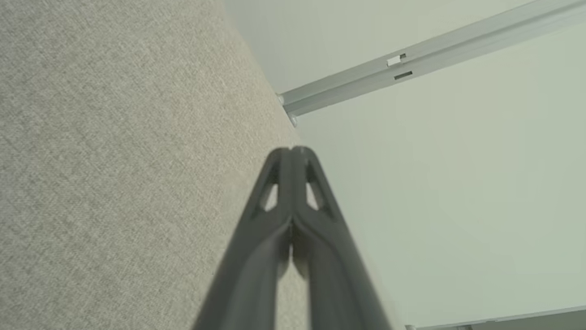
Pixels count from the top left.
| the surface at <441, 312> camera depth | 118 cm |
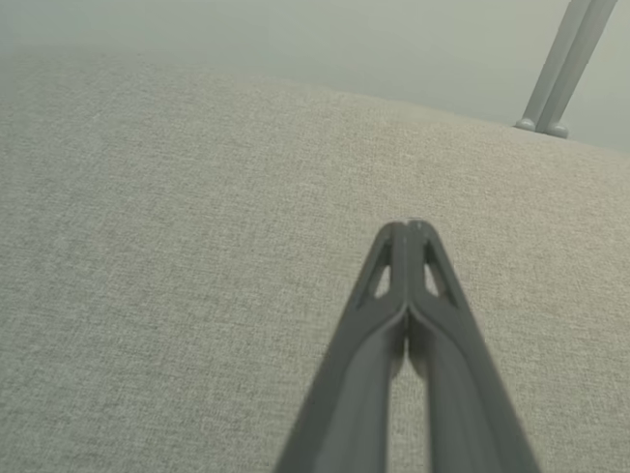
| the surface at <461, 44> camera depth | 67 cm |
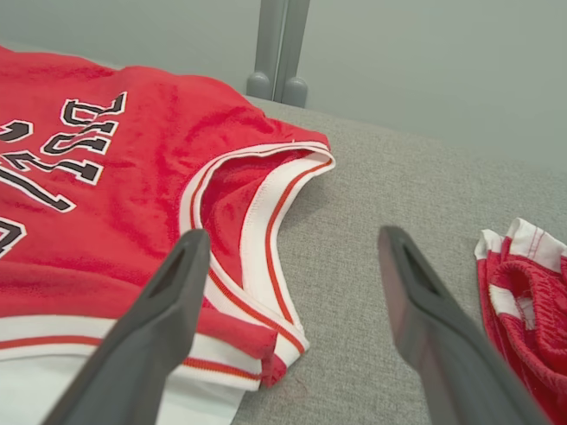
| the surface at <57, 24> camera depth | 65 cm |
